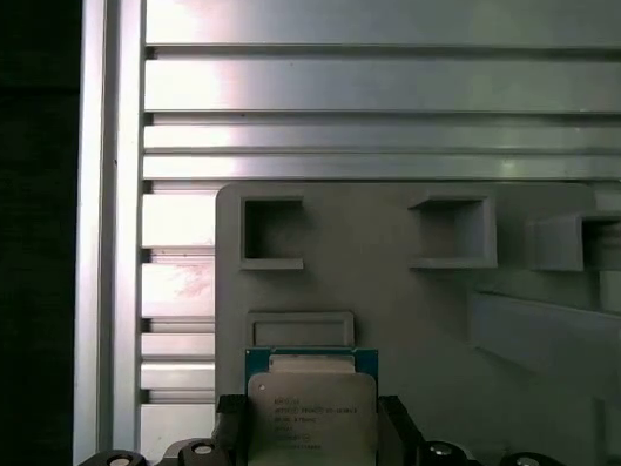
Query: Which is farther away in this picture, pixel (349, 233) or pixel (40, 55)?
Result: Pixel (40, 55), by depth.
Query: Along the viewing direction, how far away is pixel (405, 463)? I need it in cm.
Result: Around 11.9 cm.
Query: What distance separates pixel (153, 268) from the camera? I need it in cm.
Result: Looks like 26.4 cm.
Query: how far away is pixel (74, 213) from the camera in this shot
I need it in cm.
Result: Maybe 107.2 cm.
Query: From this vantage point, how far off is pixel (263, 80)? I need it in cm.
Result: It's 27.3 cm away.
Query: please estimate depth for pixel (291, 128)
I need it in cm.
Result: Approximately 27.3 cm.
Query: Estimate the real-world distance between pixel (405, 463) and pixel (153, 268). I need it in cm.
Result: About 18.8 cm, straight-line.
